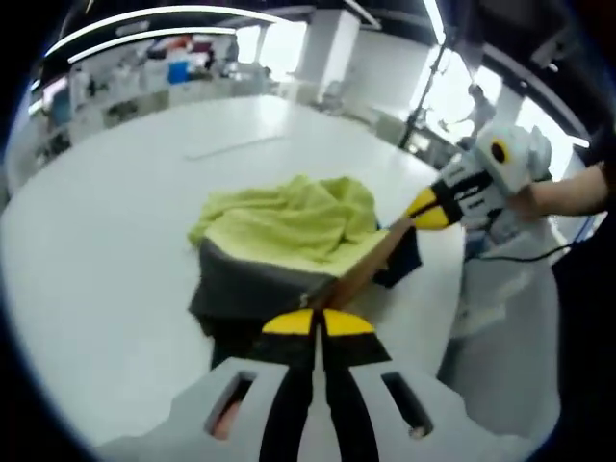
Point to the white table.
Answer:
(107, 220)

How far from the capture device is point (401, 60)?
3214mm

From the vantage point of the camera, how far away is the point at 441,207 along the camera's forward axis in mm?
192

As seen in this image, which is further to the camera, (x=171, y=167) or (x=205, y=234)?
(x=171, y=167)

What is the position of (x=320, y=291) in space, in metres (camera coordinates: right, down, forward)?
(0.003, 0.045, 0.135)

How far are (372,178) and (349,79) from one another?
16.574 ft

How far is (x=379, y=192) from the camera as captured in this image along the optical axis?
44.2 cm

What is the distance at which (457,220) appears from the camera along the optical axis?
182mm

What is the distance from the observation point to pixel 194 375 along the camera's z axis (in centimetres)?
12.7

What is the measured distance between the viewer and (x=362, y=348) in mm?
69

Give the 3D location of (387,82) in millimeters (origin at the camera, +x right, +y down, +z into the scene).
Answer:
(1674, -3337, 3719)

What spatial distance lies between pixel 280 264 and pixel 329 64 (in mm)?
4549

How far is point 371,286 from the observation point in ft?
0.843

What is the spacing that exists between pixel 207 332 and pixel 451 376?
29.2 centimetres

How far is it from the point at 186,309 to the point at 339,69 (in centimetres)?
494.3

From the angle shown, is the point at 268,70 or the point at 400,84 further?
the point at 400,84

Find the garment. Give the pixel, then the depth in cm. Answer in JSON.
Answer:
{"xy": [289, 236], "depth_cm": 25.9}

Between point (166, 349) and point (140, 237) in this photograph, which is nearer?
point (166, 349)

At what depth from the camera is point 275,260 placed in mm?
239
